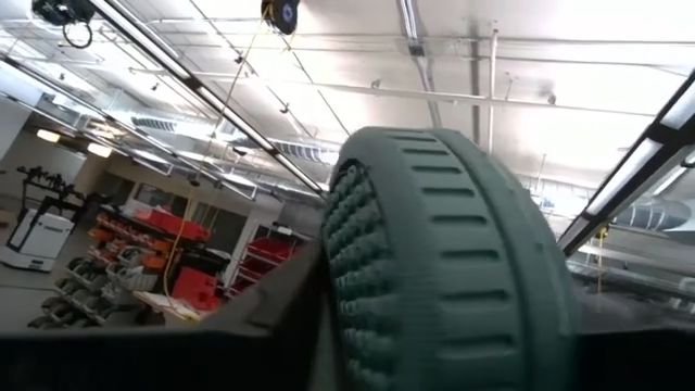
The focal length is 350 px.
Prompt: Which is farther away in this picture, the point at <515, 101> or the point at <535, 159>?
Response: The point at <535, 159>, by depth.

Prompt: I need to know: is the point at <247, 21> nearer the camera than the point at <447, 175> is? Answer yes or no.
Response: no

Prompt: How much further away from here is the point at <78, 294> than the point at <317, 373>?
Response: Roughly 2.62 meters farther from the camera.

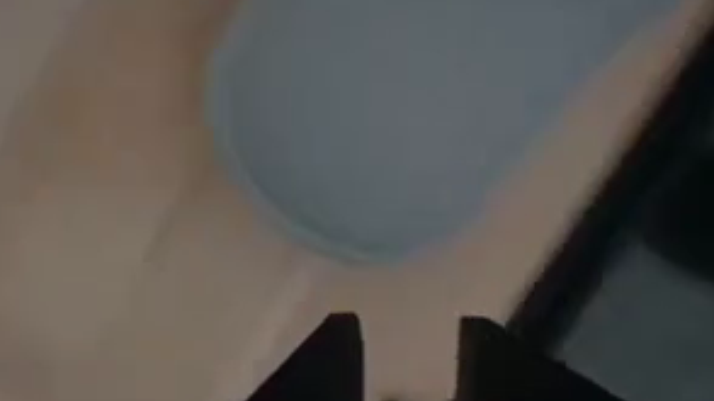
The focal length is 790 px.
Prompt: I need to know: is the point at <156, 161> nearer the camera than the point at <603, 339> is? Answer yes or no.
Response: yes

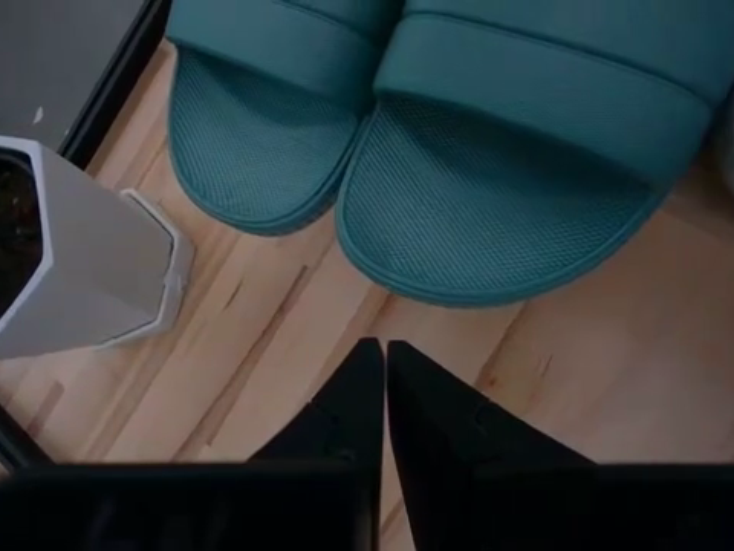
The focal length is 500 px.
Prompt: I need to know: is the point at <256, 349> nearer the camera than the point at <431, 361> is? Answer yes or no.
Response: no

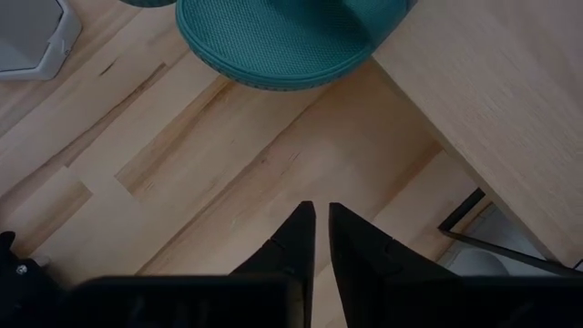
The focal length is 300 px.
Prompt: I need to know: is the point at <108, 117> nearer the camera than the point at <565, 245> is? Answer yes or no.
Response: no

